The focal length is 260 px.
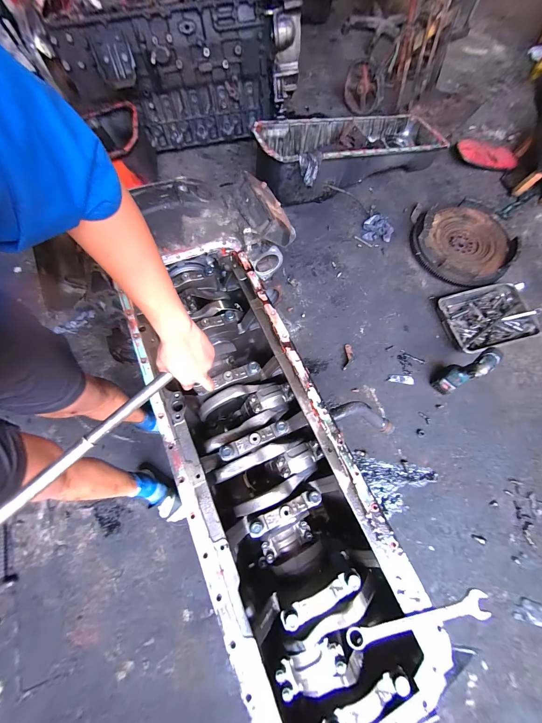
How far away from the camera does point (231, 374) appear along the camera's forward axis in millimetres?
633

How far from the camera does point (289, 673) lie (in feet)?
1.540

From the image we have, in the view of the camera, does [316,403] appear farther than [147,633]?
No

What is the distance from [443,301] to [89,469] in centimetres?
155.1

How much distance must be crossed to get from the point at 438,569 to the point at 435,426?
51.2cm

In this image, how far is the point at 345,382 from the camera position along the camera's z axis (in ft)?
3.887

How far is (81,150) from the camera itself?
0.235 meters

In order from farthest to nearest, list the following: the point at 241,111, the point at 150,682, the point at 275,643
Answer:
the point at 241,111 > the point at 150,682 > the point at 275,643

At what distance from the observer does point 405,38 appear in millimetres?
1616

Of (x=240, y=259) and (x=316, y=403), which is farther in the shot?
(x=240, y=259)

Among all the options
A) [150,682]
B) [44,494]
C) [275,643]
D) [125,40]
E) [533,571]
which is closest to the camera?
[275,643]

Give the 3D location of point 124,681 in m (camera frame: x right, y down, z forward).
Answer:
(-0.486, 1.062, 0.877)

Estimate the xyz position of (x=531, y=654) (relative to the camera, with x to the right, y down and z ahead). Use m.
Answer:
(0.867, 0.975, 0.881)

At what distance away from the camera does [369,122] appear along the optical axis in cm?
163.7

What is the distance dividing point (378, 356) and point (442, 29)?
2195mm

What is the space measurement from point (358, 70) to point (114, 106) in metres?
1.601

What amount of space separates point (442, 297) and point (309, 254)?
2.285ft

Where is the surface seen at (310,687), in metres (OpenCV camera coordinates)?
(0.069, 0.570, 0.462)

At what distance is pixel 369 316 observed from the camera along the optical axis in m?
1.307

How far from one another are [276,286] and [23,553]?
1407mm

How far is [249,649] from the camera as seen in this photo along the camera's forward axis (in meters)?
0.456

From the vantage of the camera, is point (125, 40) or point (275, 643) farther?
point (125, 40)

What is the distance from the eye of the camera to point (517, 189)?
1506mm
